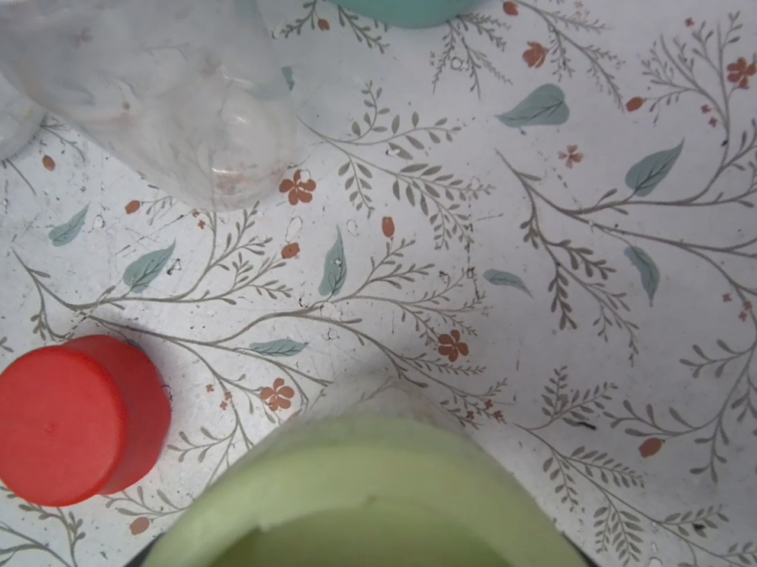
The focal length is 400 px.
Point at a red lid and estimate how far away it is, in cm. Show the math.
Location: (76, 412)
Edge pixels: (55, 347), (96, 493)
Size in the image = √((96 − 55)² + (493 − 347)²) = 152 px
True size ≈ 6.1 cm
Depth = focal length × true size ÷ size in the image = 400 × 6.1 ÷ 152 = 16.1 cm
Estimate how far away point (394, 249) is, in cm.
19.6
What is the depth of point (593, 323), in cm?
19.1
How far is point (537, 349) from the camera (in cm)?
19.2
